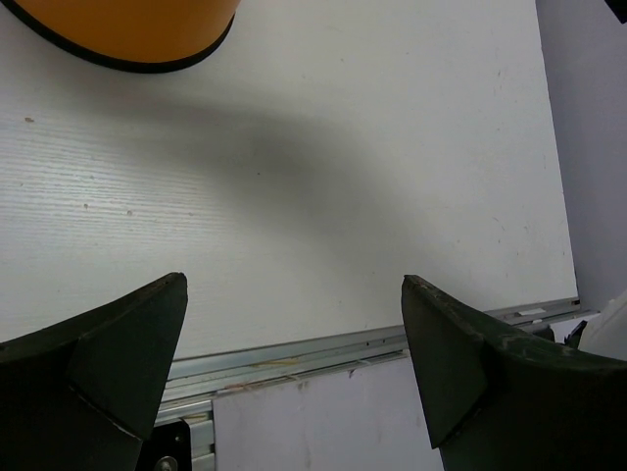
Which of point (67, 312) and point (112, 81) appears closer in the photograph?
point (67, 312)

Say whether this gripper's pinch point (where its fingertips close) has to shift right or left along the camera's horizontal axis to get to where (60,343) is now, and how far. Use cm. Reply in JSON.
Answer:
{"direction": "left", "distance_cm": 4.6}

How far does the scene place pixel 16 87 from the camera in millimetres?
308

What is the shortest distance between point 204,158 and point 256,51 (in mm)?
144

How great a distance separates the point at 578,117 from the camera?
0.768 m

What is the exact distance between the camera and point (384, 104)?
51.9 cm

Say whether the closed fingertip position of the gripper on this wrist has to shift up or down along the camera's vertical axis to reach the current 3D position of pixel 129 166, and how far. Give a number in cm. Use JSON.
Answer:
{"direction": "up", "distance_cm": 8.2}

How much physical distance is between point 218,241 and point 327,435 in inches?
9.29

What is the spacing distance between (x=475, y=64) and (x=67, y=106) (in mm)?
611

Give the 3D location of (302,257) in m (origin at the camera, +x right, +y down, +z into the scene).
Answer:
(-0.004, 0.020, 0.425)

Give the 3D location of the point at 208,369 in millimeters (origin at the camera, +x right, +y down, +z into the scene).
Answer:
(-92, 122, 359)

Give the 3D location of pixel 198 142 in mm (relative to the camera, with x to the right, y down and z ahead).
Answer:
(-107, -95, 380)

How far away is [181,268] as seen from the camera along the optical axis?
0.357 meters

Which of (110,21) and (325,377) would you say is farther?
(325,377)

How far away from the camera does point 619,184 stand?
71.5cm

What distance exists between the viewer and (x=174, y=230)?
358 millimetres

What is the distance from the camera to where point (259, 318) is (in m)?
0.390

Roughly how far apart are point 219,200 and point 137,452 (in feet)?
0.967

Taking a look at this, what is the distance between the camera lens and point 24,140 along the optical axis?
306 mm

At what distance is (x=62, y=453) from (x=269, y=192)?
349 mm

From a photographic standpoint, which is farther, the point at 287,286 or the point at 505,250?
the point at 505,250

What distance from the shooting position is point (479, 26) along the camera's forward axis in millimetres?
663

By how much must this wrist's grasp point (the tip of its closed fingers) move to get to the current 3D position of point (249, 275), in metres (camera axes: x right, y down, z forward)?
(-0.052, 0.020, 0.242)

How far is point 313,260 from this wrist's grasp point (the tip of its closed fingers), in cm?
28.2

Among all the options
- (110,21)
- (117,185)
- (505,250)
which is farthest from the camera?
(505,250)

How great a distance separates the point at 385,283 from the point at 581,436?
1.416 feet

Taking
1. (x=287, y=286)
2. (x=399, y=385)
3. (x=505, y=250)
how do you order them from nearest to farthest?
(x=287, y=286)
(x=399, y=385)
(x=505, y=250)
